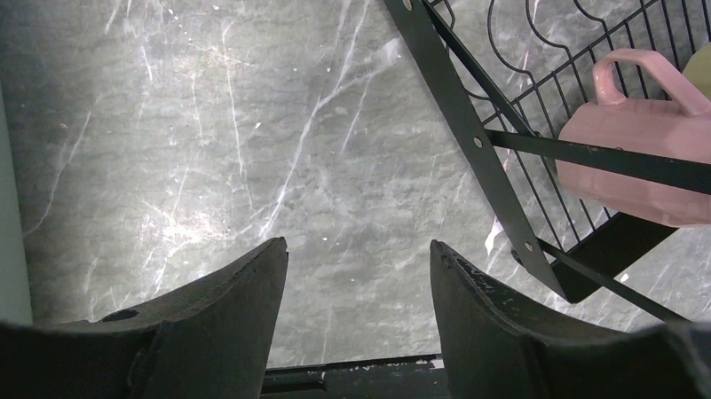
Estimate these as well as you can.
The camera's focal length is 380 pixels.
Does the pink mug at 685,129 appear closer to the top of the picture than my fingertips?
yes
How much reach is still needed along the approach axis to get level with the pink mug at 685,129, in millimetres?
95
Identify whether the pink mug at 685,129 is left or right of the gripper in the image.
right
